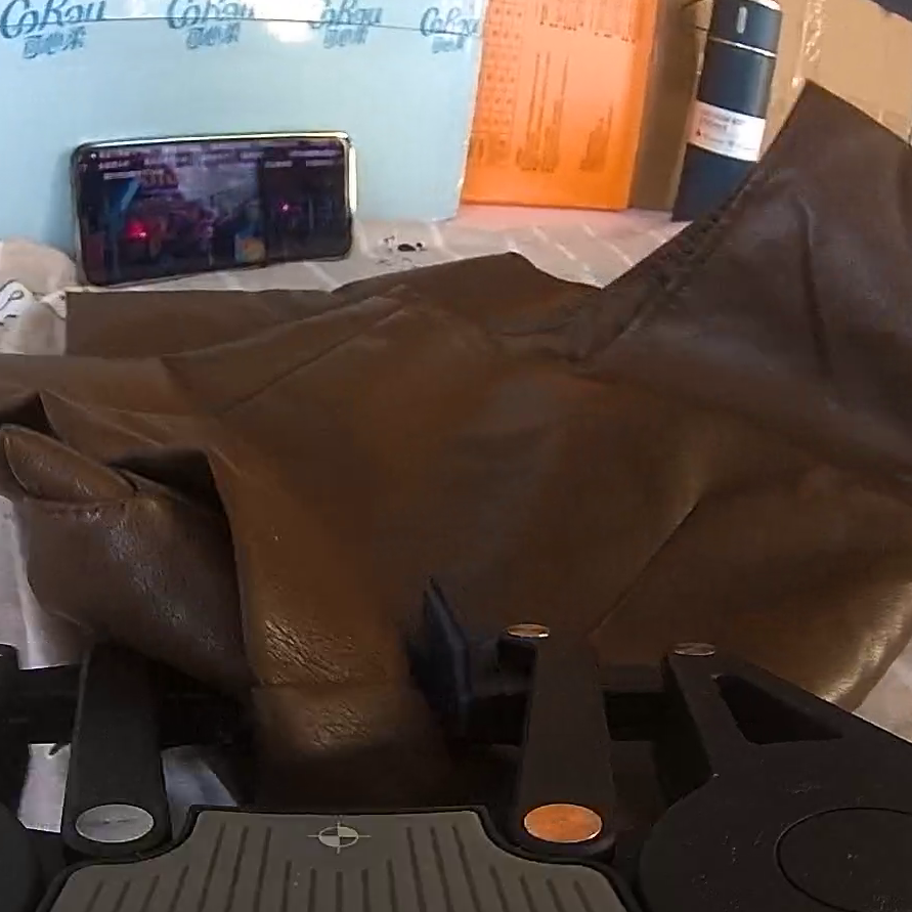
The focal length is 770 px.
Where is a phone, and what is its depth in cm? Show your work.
Pixel: (227, 201)
Edges: (210, 137), (218, 269)
Size in pixels = sqrt((218 - 210)^2 + (269 - 137)^2) = 132 px
True size ≈ 7.2 cm
Distance from the camera = focal length * true size / size in pixels = 770 * 7.2 / 132 = 42.0 cm
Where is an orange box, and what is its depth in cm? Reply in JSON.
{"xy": [569, 26], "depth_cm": 54.7}
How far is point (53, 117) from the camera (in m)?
0.338
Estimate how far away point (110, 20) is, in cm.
33.1
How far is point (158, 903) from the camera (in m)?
0.049
